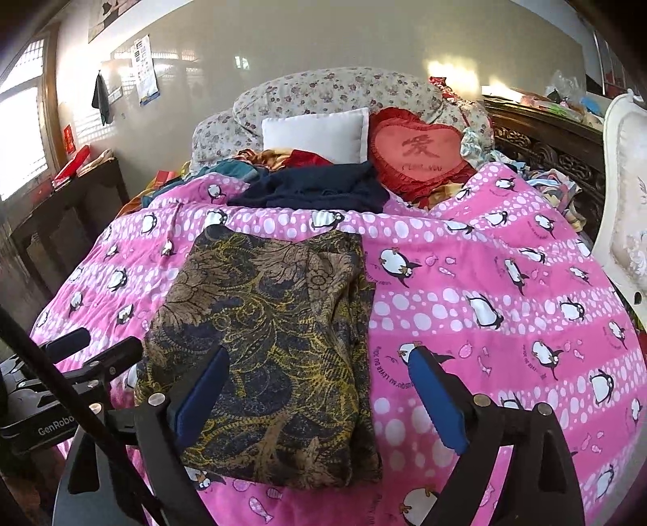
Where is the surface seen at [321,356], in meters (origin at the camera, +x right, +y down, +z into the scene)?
(0.002, 0.057, 0.175)

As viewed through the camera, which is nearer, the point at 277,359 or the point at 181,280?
the point at 277,359

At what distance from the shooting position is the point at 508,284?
0.267m

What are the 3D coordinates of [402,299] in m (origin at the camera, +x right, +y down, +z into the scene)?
(0.094, 0.024, 0.270)

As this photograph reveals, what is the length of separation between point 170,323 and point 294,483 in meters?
0.183

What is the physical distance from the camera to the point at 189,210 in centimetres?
40.5

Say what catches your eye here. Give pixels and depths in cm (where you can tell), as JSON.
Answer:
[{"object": "white chair", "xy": [626, 194]}, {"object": "dark navy garment", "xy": [315, 186], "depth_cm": 44.5}, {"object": "red heart cushion", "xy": [416, 153], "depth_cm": 70.6}, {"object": "white pillow", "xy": [315, 134], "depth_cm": 76.0}]

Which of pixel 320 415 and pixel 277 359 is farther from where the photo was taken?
pixel 277 359

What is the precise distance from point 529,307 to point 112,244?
780 millimetres

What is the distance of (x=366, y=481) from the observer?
0.399ft

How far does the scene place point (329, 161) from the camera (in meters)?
0.693

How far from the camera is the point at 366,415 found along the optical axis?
153 mm

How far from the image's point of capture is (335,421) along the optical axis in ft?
0.473

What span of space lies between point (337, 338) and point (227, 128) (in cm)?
106.7

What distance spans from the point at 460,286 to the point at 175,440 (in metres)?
0.306

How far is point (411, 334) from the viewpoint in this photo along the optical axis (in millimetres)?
233

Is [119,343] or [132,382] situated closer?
[119,343]

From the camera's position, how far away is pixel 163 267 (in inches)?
13.11
